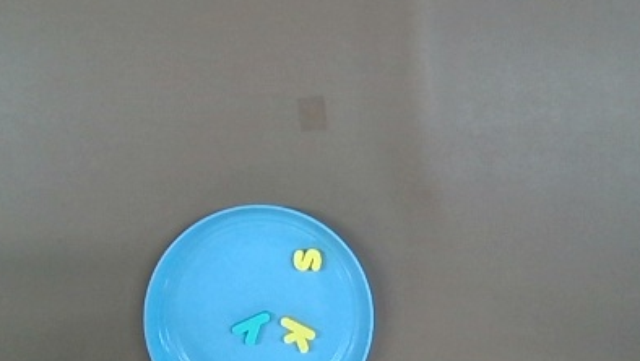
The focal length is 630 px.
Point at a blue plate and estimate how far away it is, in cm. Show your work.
Pixel: (213, 293)
Edge pixels: (143, 318), (374, 318)
Span in pixels = 374 - 143 = 231 px
Physical span ~ 20.0 cm
Depth = focal length * physical span / span in pixels = 630 * 20.0 / 231 = 54.5 cm
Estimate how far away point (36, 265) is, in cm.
56.5
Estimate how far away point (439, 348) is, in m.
0.570
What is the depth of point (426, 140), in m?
0.566
